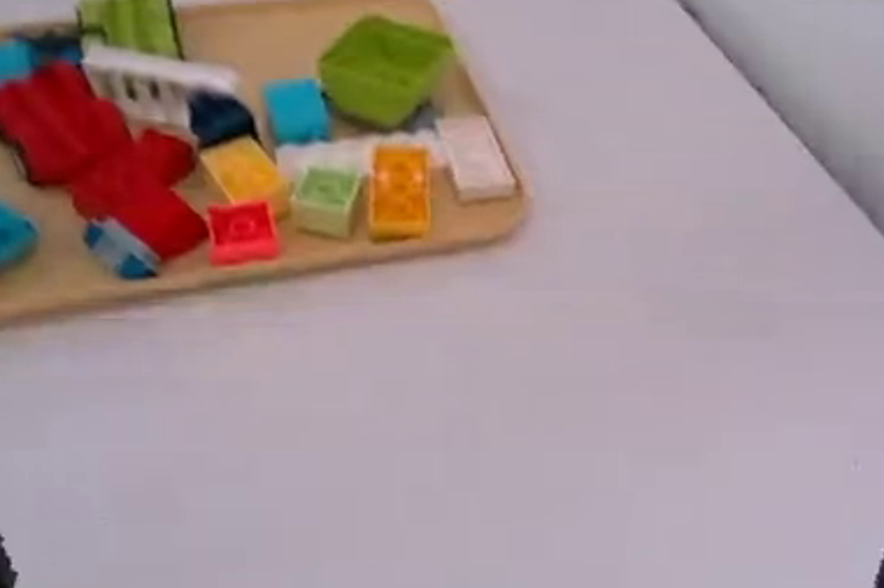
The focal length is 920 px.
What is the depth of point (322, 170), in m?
0.50
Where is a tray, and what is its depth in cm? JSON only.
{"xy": [273, 40], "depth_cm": 63.4}
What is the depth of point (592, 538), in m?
0.38
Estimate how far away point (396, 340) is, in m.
0.45
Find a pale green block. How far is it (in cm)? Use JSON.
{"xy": [326, 203], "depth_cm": 48.4}
